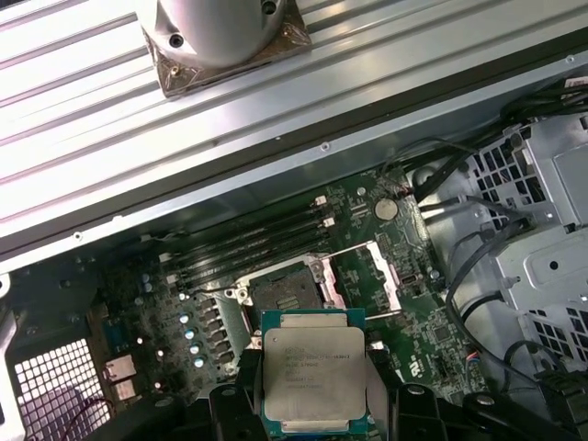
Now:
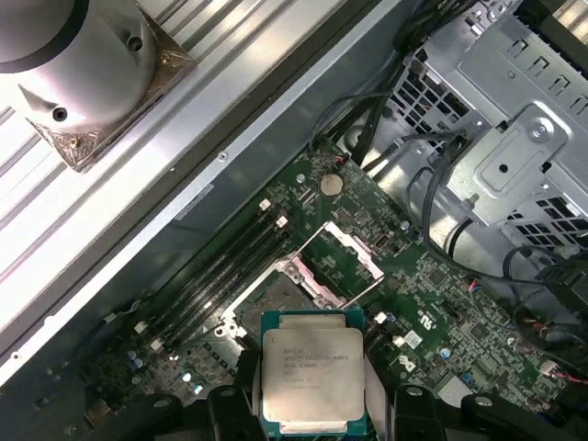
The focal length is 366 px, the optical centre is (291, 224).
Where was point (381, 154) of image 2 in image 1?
[441, 202]
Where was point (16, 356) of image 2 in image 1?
[77, 236]
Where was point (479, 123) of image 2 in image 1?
[549, 215]
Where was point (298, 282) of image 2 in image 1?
[317, 281]
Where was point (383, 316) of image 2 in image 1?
[380, 345]
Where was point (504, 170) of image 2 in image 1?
[554, 267]
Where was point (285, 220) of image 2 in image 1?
[332, 222]
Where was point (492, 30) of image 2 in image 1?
out of view
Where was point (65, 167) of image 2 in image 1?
[157, 88]
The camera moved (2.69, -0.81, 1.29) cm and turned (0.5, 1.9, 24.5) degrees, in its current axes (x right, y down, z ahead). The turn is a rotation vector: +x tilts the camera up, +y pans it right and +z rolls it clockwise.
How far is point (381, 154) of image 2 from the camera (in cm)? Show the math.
Same point in image 1: (441, 202)
Lens distortion: small
Corrected for the turn = (441, 202) rotated by (-0.5, -1.9, -24.5) degrees = (406, 148)
Disparity in x = 406 - 381 = 25 px
Pixels from centre = 406 - 291 = 115 px
Depth = (focal length * move right - pixels from centre * move ahead) / disparity = (366 * 2.69 - 115 * 1.29) / 25 = (984.54 - 148.35) / 25 = 836.19 / 25 = 33.4 cm
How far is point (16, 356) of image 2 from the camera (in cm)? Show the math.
Same point in image 1: (77, 236)
Lens distortion: small
Corrected for the turn = (77, 236) rotated by (-0.5, -1.9, -24.5) degrees = (86, 331)
Disparity in x = 86 - 16 = 70 px
Pixels from centre = 86 - 291 = -205 px
Depth = (focal length * move right - pixels from centre * move ahead) / disparity = (366 * 2.69 - (-205) * 1.29) / 70 = (984.54 - (-264.45)) / 70 = 1248.99 / 70 = 17.8 cm
